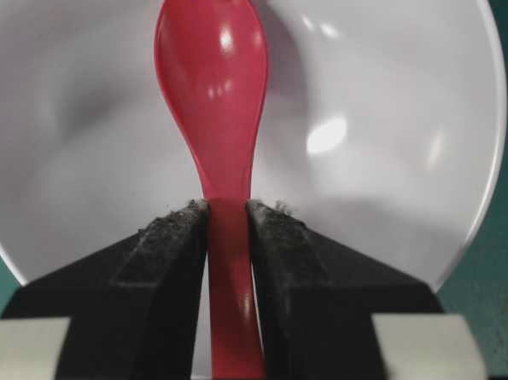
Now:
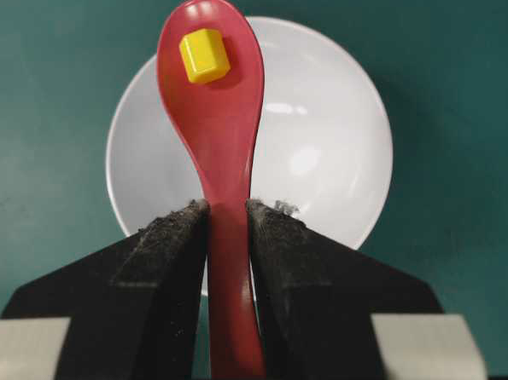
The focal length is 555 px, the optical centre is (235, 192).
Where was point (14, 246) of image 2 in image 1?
out of view
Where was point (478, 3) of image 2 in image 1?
out of view
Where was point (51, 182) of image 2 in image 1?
out of view
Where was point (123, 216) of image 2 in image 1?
[3, 228]
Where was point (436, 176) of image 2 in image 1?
out of view
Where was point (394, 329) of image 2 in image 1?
on the gripper
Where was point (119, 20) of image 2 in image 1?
out of view
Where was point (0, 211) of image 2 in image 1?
out of view
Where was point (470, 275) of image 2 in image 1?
out of view
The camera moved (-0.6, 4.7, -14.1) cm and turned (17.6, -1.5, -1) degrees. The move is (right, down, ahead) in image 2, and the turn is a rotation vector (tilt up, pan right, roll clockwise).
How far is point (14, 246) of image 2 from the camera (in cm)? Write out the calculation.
Same point in image 1: out of view, so can't triangulate
Depth by eye: about 37.0 cm
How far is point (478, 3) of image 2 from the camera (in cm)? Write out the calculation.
Same point in image 1: out of view, so can't triangulate
Depth by eye: about 34.9 cm
